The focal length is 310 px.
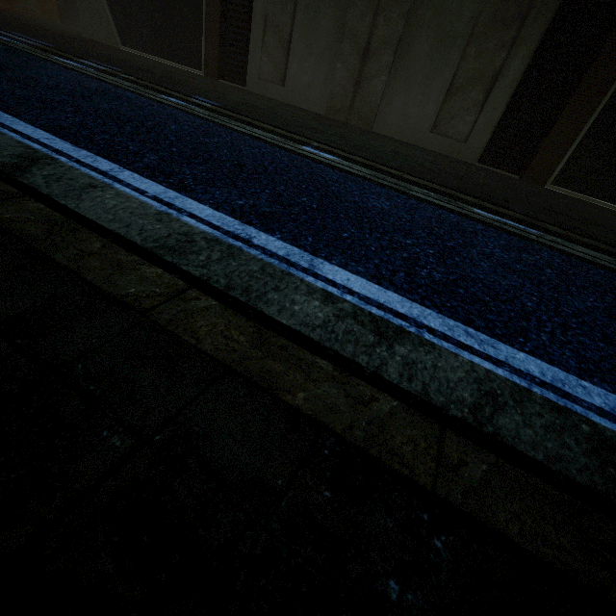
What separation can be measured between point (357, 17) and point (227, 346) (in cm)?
1052

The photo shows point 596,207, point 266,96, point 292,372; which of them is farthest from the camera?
point 266,96

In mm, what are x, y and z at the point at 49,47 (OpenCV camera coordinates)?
(-6185, -6231, 7371)

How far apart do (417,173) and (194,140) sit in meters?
3.55

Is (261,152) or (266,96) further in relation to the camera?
(266,96)

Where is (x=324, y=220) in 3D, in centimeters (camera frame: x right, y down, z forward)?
(14, -75, 264)

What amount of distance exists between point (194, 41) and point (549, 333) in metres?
13.7

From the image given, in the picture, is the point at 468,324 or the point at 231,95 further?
the point at 231,95

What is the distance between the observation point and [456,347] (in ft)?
5.34

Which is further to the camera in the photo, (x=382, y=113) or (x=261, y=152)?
(x=382, y=113)

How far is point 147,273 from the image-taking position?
148 cm

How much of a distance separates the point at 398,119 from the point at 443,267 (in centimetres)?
826

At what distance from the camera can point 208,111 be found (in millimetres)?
5805

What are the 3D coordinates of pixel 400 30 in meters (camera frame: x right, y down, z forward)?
(2.36, -7.06, 7.83)

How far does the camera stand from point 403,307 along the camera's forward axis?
182 centimetres

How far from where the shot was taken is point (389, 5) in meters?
7.71

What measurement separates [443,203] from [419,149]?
5.01 meters

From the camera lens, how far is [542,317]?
2146 mm

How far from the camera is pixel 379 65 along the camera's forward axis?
8352mm

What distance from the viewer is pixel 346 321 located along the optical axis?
159 centimetres

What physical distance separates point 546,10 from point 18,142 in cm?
998

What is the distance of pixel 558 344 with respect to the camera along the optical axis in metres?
1.91

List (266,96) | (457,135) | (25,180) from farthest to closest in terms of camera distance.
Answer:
(266,96), (457,135), (25,180)
